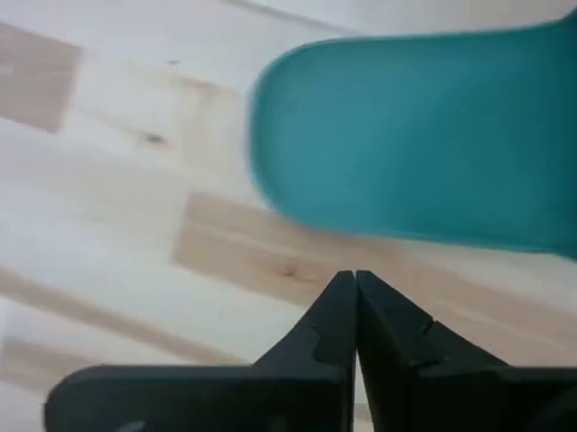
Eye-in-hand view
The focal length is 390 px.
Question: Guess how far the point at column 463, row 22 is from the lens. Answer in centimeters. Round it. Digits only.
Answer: 18

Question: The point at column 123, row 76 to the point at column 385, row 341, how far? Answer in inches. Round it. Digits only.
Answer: 7

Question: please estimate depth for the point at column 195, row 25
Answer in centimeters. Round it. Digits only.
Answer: 19

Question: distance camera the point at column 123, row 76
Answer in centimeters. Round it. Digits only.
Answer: 20

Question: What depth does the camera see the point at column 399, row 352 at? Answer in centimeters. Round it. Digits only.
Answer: 6

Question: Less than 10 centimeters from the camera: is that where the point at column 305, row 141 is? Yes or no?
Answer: No.

